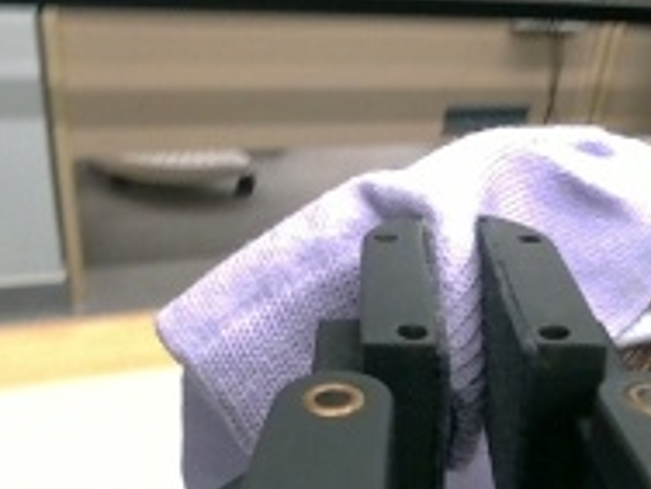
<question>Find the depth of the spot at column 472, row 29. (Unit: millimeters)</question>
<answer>1577 millimeters.</answer>
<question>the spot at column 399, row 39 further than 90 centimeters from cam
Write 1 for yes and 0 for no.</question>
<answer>1</answer>
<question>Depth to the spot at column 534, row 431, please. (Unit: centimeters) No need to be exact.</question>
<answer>8 centimeters.</answer>
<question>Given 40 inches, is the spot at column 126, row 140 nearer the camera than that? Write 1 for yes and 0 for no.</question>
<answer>0</answer>
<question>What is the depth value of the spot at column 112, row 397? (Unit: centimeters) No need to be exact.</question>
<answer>45 centimeters.</answer>
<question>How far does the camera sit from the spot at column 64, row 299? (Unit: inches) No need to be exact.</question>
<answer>62 inches.</answer>
